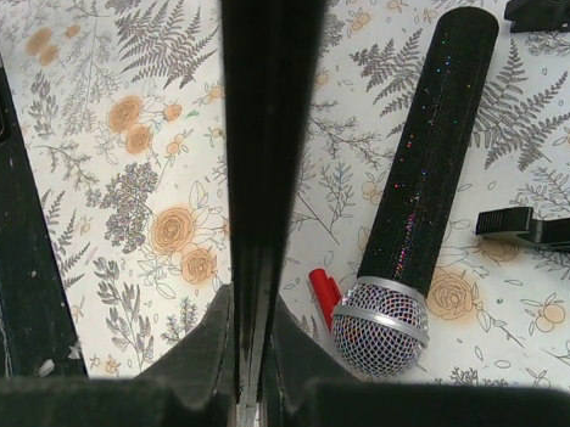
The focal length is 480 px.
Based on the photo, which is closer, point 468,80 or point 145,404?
point 145,404

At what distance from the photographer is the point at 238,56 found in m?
0.045

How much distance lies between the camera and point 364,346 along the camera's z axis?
9.34 inches

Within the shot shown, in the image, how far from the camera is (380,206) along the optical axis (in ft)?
0.912

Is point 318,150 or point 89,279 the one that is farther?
point 89,279

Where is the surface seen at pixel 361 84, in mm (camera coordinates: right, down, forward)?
(55, -94, 359)

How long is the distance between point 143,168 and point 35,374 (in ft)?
0.617

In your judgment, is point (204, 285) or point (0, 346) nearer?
point (204, 285)

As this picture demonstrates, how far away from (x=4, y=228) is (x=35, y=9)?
31.6 cm

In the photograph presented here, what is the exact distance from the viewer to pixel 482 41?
0.299 m

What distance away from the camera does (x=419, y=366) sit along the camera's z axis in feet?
0.867

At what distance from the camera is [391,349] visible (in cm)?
23.4

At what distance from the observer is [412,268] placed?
0.251m

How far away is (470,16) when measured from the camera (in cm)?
30.4

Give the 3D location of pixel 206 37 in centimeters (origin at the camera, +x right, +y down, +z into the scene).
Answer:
(-7.3, -16.3, 44.7)

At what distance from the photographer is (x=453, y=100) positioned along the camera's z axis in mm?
285

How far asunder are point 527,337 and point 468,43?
173 mm

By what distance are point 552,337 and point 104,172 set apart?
362 millimetres

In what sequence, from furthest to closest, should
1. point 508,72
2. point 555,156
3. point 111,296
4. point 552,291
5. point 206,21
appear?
point 206,21 > point 111,296 > point 508,72 > point 555,156 > point 552,291

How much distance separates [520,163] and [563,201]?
0.033 m

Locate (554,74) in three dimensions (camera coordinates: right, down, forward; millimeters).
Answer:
(166, -85, 307)

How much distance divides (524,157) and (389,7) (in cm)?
16.4

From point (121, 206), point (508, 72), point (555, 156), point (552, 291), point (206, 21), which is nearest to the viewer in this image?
point (552, 291)
